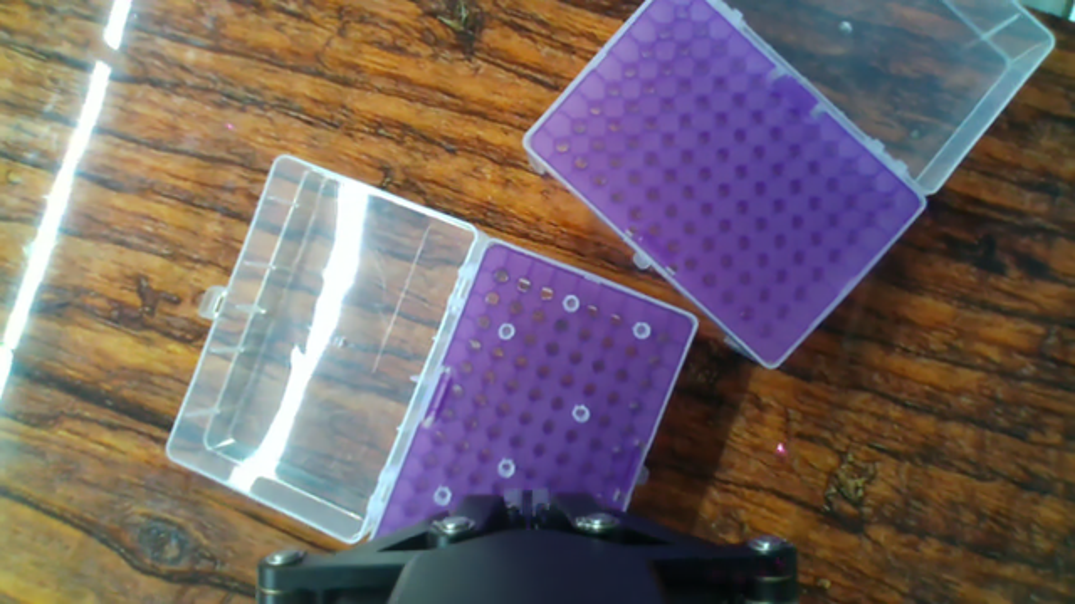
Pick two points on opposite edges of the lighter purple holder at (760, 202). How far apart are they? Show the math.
Actual size ≈ 12.1 cm
Edges: (598, 56), (850, 287)
Size in the image = √((850 − 598)² + (287 − 56)²) = 342 px
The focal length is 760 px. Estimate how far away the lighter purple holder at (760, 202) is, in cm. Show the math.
Depth = focal length × actual size ÷ size in the image = 760 × 12.1 ÷ 342 = 26.9 cm
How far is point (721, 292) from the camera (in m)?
0.270
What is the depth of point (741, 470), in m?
0.315
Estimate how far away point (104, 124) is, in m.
0.311
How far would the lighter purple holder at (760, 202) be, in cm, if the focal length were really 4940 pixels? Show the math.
Depth = focal length × actual size ÷ size in the image = 4940 × 12.1 ÷ 342 = 174.8 cm
